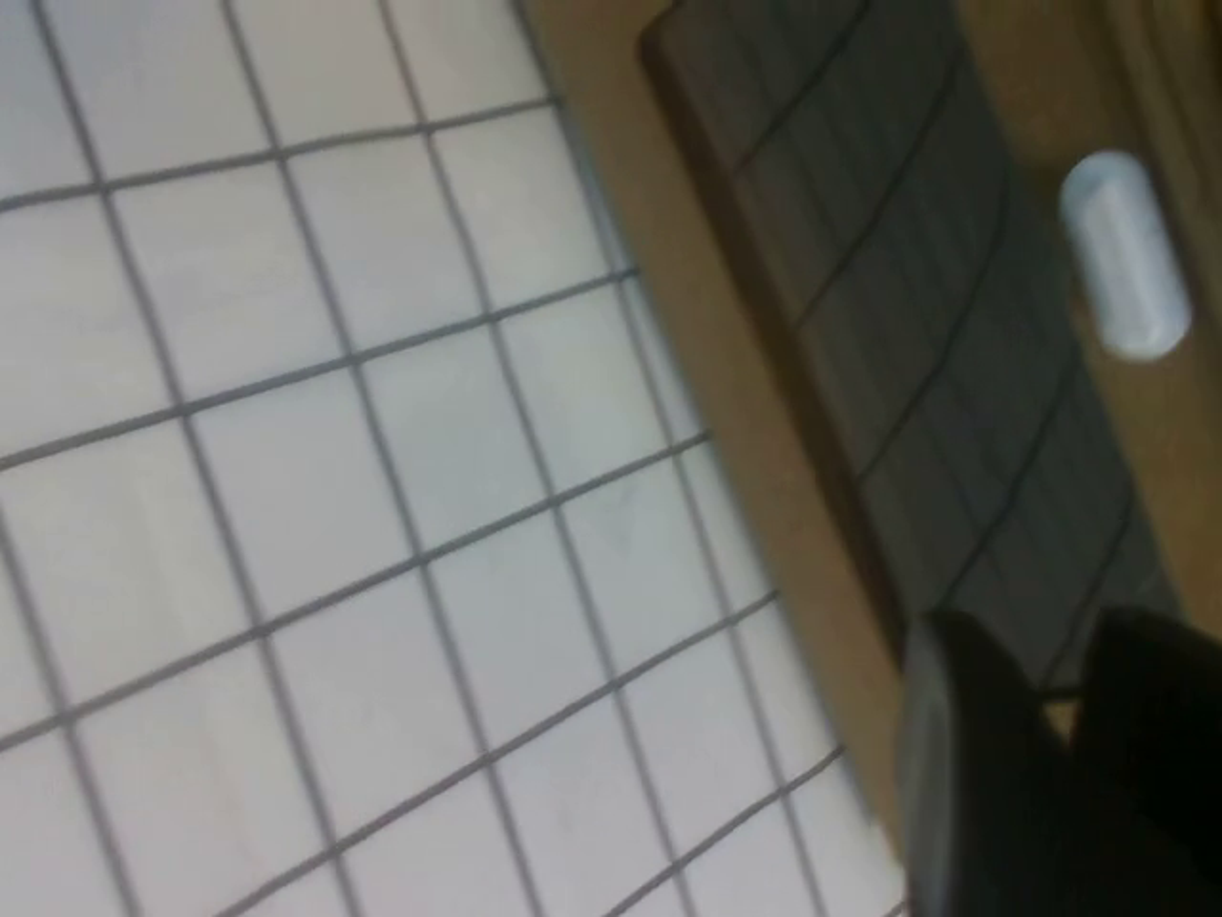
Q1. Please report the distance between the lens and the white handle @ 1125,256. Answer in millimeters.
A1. Around 214 millimeters.

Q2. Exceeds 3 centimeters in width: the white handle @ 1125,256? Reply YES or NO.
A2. NO.

